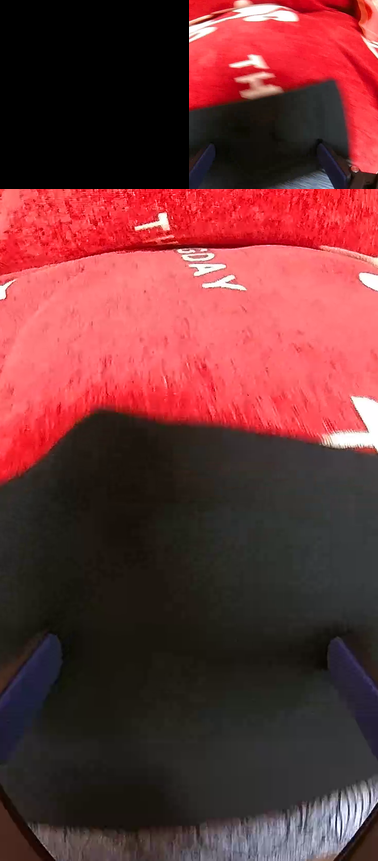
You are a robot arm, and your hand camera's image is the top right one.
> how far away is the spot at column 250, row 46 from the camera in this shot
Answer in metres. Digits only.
0.181
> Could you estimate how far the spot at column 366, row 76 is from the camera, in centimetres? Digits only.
20.9
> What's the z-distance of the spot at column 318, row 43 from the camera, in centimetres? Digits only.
21.3
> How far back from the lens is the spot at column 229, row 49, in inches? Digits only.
6.9
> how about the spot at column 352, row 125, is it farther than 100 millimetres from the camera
Yep.
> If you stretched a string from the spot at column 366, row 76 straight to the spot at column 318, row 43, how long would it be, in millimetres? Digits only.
121
